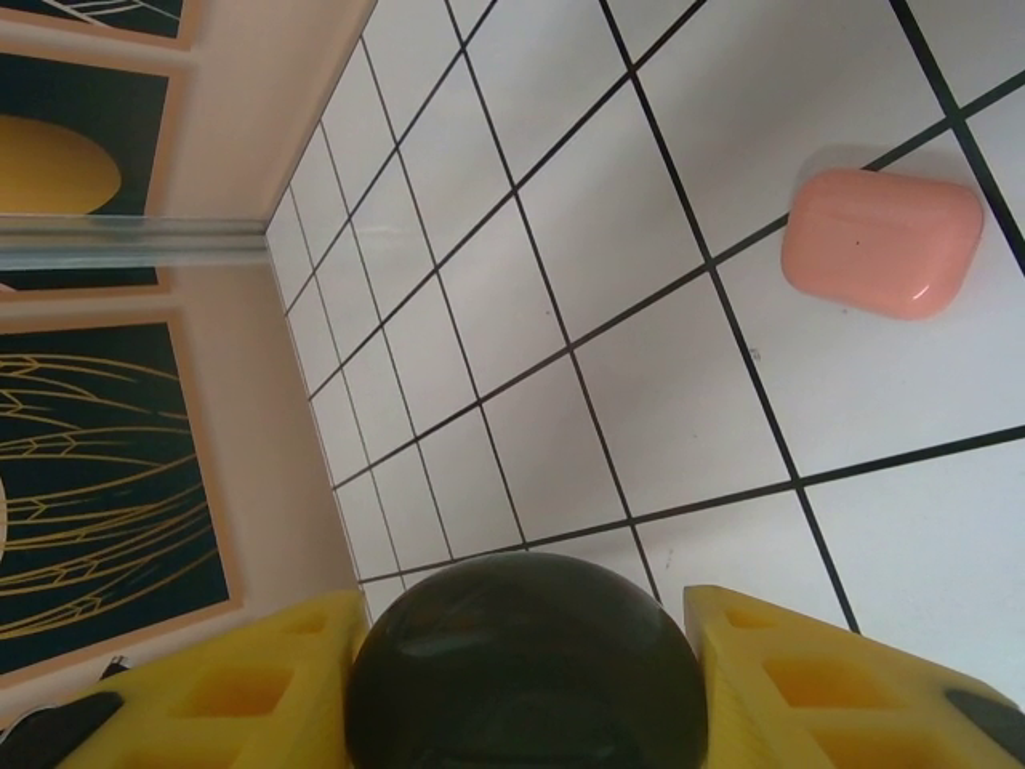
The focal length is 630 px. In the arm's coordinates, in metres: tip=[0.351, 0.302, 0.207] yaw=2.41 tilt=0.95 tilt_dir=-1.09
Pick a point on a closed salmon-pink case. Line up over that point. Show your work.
Closed salmon-pink case: pixel (883, 244)
Where the gripper would land: (988, 424)
Gap right in the image ≈ -0.027 m
Gap up in the image ≈ 0.059 m
Image right, in the arm's axes = (cos(yaw), sin(yaw)) = (cos(2.41), sin(2.41)) = (-0.744, 0.668)
Image up, in the arm's axes = (-sin(yaw), cos(yaw)) = (-0.668, -0.744)
Move = gap right × image right + gap up × image up = -0.027 × (-0.744, 0.668) + 0.059 × (-0.668, -0.744) = (-0.019, -0.062) m
Goal = tip + move = (0.351, 0.302) + (-0.019, -0.062) = (0.332, 0.240) m
Length of the move = √((-0.019)² + (-0.062)²) = 0.065 m
Lined up before moving (within 0.02 m)? 0.065 ≥ 0.02, so no
